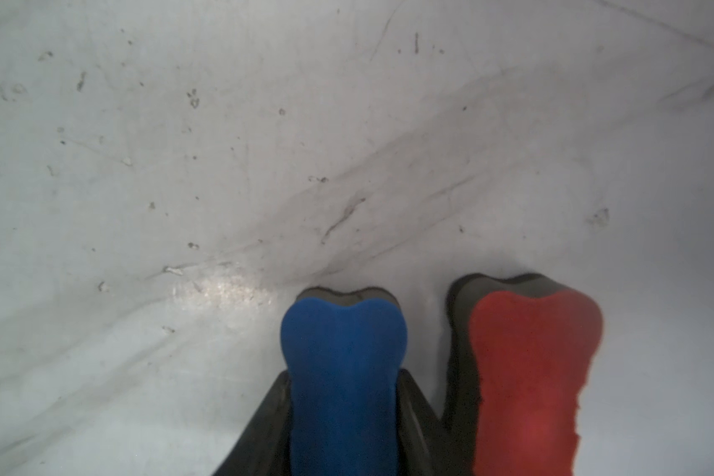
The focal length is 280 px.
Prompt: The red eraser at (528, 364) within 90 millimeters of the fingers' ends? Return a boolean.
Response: True

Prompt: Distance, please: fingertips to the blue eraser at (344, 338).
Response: 27 millimeters

